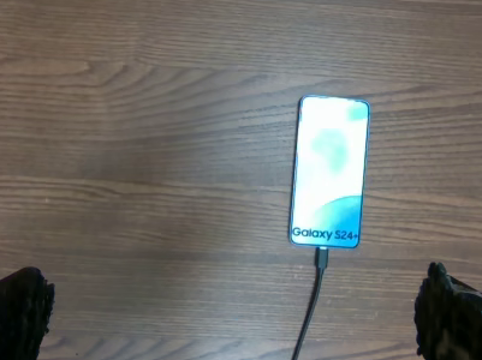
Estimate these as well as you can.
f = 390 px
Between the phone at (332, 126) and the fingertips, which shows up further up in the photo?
the phone at (332, 126)
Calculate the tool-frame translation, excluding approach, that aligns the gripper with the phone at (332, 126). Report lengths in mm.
right 98 mm, down 84 mm
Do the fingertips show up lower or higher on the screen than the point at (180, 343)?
higher
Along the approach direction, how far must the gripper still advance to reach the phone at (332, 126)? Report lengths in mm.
approx. 313 mm
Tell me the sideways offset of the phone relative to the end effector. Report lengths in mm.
right 98 mm
